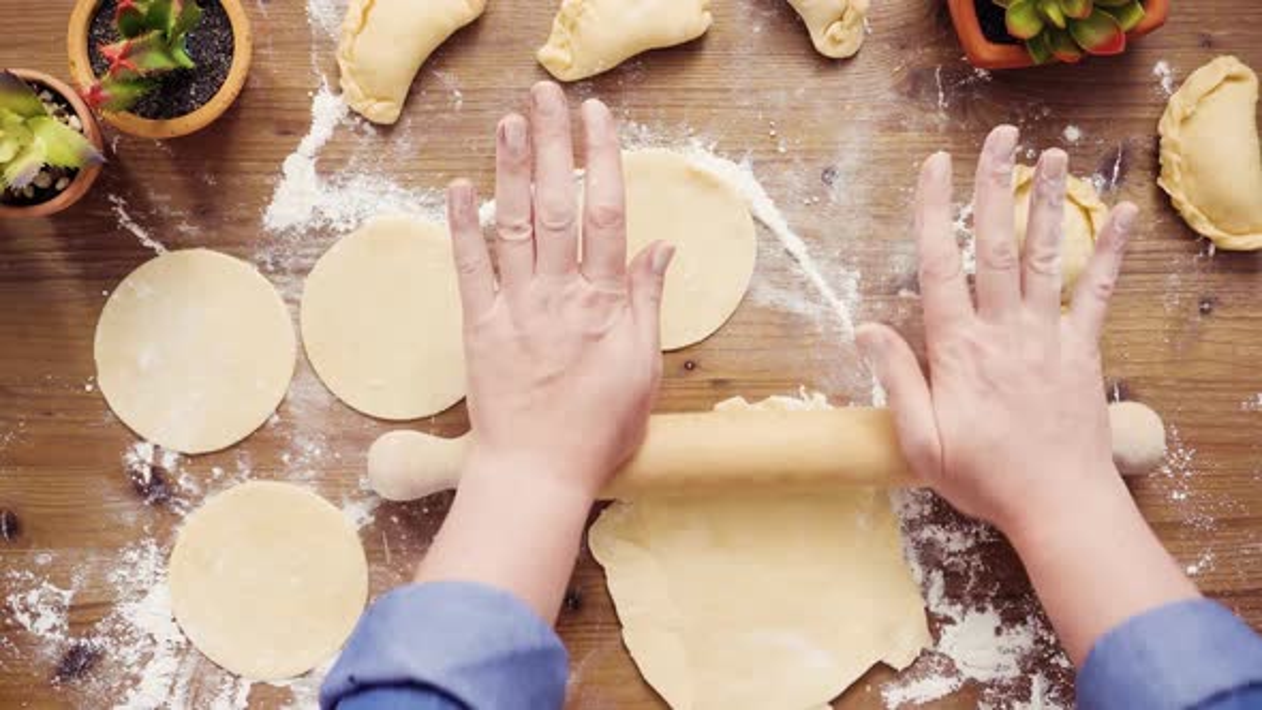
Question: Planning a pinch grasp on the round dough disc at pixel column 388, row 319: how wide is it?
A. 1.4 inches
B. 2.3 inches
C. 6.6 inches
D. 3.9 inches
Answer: D

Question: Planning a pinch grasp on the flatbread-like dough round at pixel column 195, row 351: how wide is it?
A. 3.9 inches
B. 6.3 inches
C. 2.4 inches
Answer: A

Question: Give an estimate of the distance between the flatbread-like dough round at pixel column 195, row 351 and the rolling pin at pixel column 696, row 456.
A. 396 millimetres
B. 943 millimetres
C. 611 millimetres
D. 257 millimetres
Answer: D

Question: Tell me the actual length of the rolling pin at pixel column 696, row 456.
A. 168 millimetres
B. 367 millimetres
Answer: B

